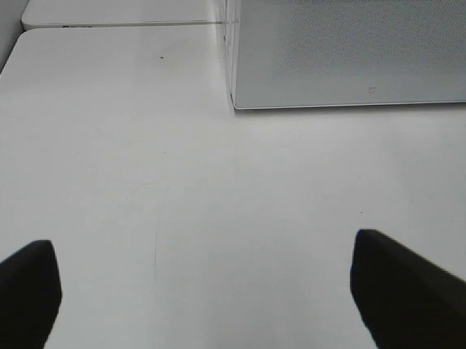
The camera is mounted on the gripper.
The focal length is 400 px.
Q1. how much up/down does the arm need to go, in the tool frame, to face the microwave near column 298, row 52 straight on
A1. 4.1 centimeters up.

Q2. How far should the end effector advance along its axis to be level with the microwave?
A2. 38.8 centimeters.

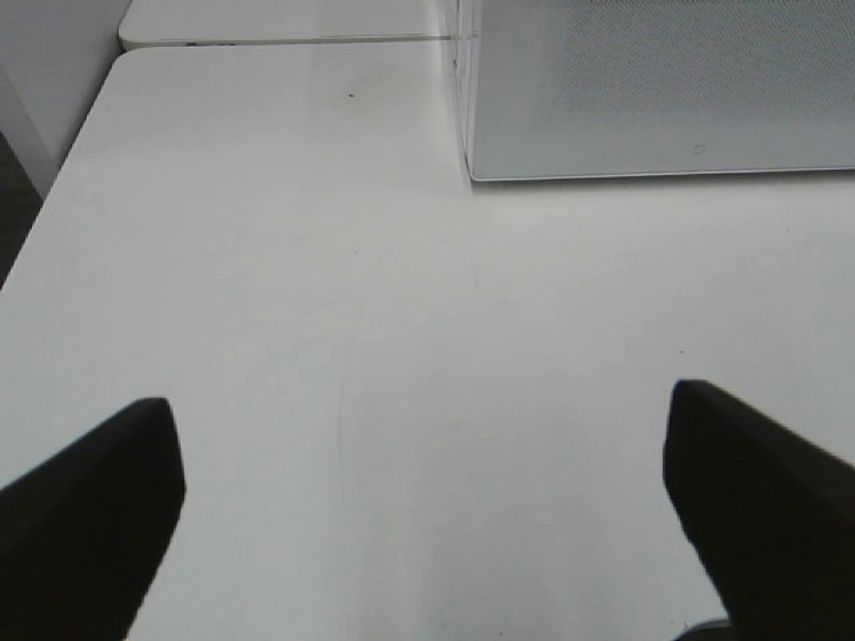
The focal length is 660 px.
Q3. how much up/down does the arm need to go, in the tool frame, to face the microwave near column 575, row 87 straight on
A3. 4.1 centimeters up.

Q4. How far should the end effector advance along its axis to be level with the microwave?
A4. 38.8 centimeters.

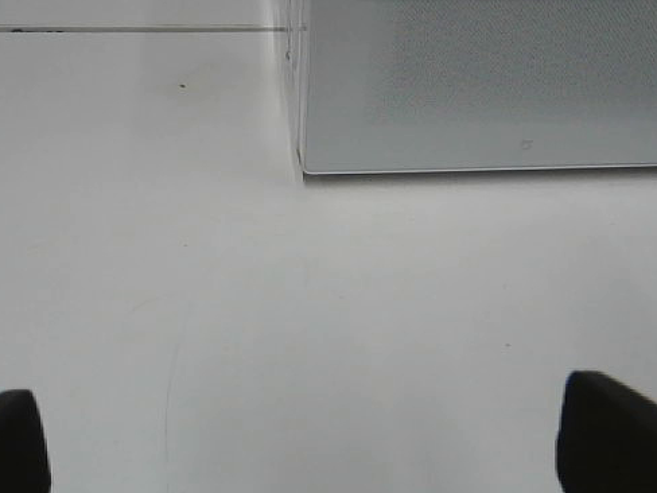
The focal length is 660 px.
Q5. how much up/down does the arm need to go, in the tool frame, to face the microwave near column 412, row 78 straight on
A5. 3.9 centimeters up.

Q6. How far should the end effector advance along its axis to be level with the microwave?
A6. 39.2 centimeters.

